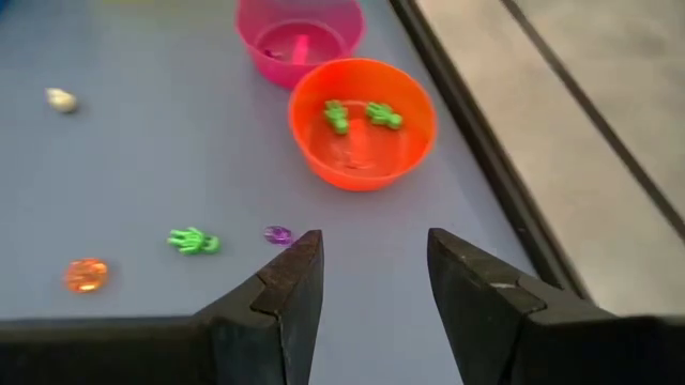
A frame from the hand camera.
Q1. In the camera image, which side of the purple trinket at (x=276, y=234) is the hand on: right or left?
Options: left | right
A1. right

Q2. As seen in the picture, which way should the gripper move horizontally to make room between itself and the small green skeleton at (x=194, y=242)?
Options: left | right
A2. right

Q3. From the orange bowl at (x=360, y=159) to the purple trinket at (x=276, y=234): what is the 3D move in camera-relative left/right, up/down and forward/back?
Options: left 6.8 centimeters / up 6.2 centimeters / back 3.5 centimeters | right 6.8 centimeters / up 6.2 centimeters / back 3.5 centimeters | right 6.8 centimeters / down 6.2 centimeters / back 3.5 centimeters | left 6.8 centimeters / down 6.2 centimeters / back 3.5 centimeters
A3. left 6.8 centimeters / down 6.2 centimeters / back 3.5 centimeters

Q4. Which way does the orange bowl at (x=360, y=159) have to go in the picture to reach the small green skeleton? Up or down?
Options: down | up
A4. down

